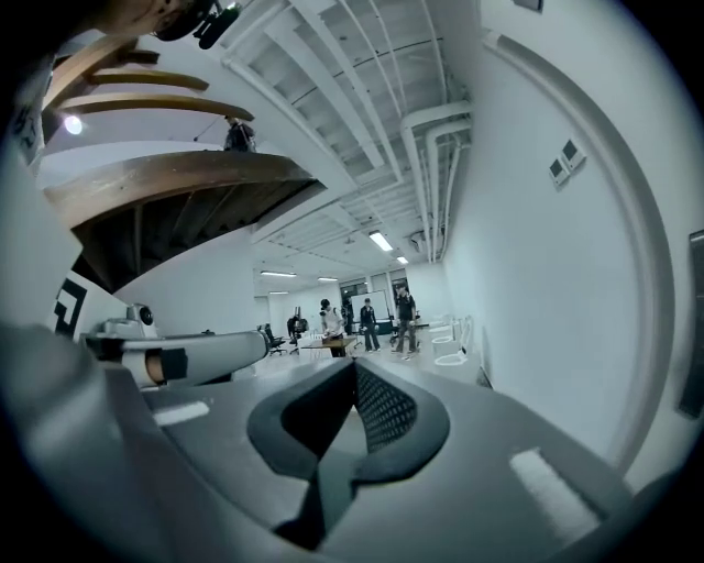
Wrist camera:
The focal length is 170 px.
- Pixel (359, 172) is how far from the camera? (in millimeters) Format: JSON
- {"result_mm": 1474}
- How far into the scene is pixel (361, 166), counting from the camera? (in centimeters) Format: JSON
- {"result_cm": 146.5}
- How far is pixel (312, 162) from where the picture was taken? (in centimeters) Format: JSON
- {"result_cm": 116.0}
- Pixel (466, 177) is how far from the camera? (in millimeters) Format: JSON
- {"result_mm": 1247}
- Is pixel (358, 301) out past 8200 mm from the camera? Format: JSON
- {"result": false}
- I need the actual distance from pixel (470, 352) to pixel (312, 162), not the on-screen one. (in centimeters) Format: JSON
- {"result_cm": 269.4}
